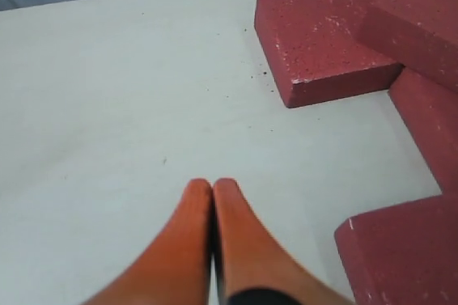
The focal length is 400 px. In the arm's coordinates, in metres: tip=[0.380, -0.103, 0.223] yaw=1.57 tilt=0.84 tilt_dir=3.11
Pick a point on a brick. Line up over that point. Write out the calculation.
Brick: at (308, 24)
Where the gripper would land: (197, 275)
Offset right in the image ~ 0.108 m
Offset up in the image ~ 0.231 m
Image right, in the arm's axes = (cos(yaw), sin(yaw)) = (cos(1.57), sin(1.57)) = (0.001, 1.000)
Image up, in the arm's axes = (-sin(yaw), cos(yaw)) = (-1.000, 0.001)
Move = offset right * image right + offset up * image up = 0.108 * (0.001, 1.000) + 0.231 * (-1.000, 0.001) = (-0.231, 0.108) m
Goal = tip + move = (0.380, -0.103) + (-0.231, 0.108) = (0.149, 0.005) m
Distance to move = sqrt((-0.231)**2 + 0.108**2) = 0.255 m
Already lined up (within 0.02 m)? 0.255 >= 0.02, so no
